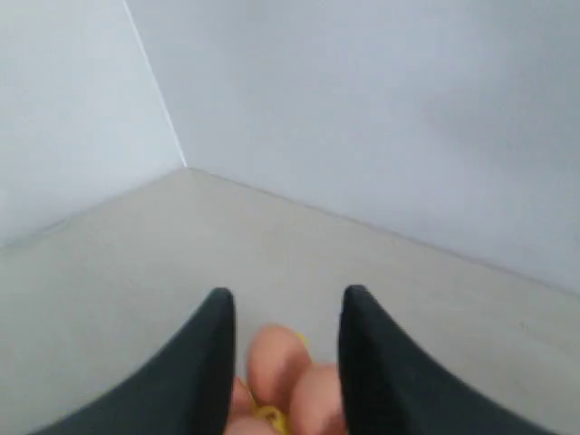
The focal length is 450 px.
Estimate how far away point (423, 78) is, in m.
0.370
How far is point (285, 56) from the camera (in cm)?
48.9
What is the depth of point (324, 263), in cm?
46.1
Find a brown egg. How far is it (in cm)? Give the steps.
Position in the image: (278, 357)
Endpoints: (257, 400), (293, 330)
Size in pixels = √((293 − 257)² + (400 − 330)²) = 79 px
Physical size ≈ 4.4 cm
Distance = focal length × physical size / size in pixels = 450 × 4.4 / 79 = 25.1 cm
